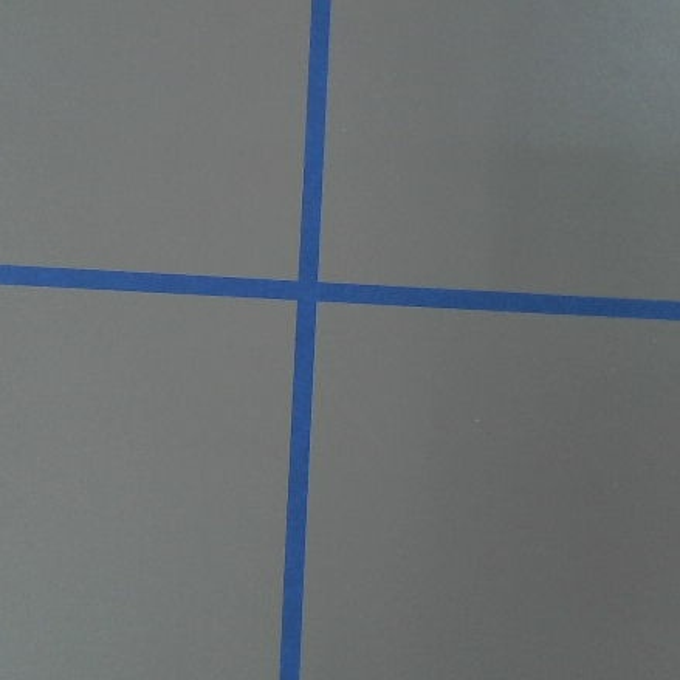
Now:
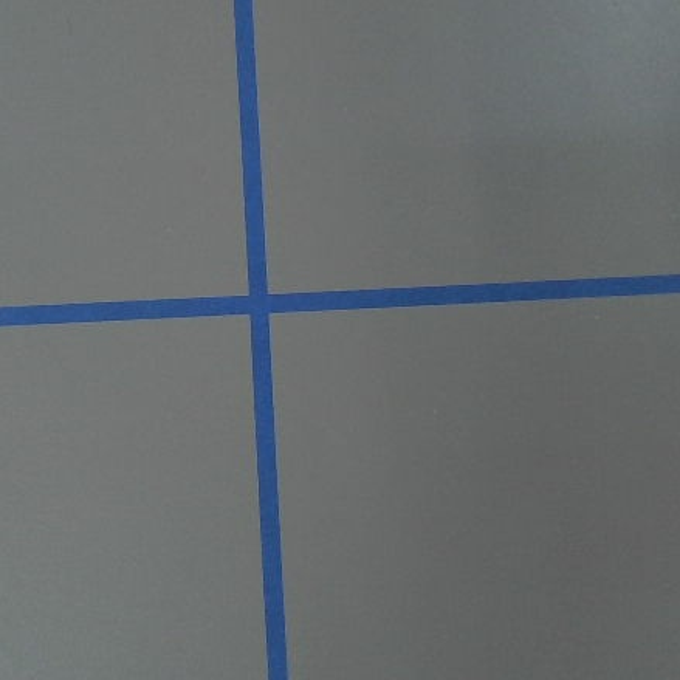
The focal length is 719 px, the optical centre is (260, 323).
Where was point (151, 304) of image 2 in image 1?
[196, 279]
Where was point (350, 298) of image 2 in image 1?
[402, 294]
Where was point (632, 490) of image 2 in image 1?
[670, 520]
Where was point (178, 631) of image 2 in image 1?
[192, 616]
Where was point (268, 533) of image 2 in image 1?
[293, 526]
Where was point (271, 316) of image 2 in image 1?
[319, 305]
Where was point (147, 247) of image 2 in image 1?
[198, 220]
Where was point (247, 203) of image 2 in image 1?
[305, 185]
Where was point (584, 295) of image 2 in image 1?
[644, 315]
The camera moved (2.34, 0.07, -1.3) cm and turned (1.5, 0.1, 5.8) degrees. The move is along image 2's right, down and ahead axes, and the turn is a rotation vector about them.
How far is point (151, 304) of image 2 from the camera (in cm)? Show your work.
Match in image 1: (196, 279)
Lens distortion: small
Without the rotation = (196, 279) rotated by (-1.5, -0.1, -5.8) degrees = (192, 305)
Disparity in x = 192 - 151 = 41 px
Pixels from centre = 192 - 260 = -68 px
Depth = (focal length × move right - pixels from centre × move ahead) / disparity = (719 × 2.34 - (-68) × (-1.3)) / 41 = (1682.46 - 88.4) / 41 = 1594.06 / 41 = 38.9 cm
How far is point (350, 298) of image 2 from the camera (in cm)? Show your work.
Match in image 1: (402, 294)
Lens distortion: small
Without the rotation = (402, 294) rotated by (-1.5, -0.1, -5.8) degrees = (398, 299)
Disparity in x = 398 - 350 = 48 px
Pixels from centre = 398 - 260 = 138 px
Depth = (focal length × move right - pixels from centre × move ahead) / disparity = (719 × 2.34 - 138 × (-1.3)) / 48 = (1682.46 - (-179.4)) / 48 = 1861.86 / 48 = 38.8 cm
